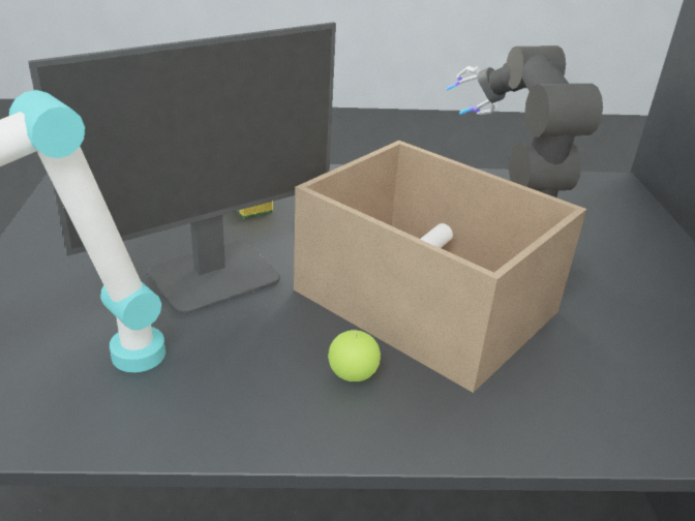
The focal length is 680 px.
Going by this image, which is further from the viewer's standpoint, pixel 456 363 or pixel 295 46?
pixel 295 46

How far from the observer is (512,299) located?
106.7 centimetres

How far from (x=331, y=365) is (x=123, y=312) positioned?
1.081 ft

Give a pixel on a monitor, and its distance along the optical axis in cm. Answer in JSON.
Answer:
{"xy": [200, 143], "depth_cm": 116.6}

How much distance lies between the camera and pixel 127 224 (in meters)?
1.16

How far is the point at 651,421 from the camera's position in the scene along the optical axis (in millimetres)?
1071

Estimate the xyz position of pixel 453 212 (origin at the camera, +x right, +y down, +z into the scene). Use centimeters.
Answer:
(20.8, -9.5, 135.3)

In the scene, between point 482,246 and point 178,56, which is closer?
point 178,56

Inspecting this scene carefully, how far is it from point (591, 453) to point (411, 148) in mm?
655

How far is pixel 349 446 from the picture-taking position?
0.99 meters

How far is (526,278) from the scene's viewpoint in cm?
108.1

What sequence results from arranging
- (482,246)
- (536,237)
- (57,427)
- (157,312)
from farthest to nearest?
(482,246)
(536,237)
(157,312)
(57,427)

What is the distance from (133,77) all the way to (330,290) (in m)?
0.49

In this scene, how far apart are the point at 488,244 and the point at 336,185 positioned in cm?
31.8

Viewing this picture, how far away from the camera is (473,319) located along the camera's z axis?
1.04 meters

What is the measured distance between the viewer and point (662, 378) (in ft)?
3.79

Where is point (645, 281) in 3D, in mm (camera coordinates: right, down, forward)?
(604, 43, 1403)

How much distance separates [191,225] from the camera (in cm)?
127.2
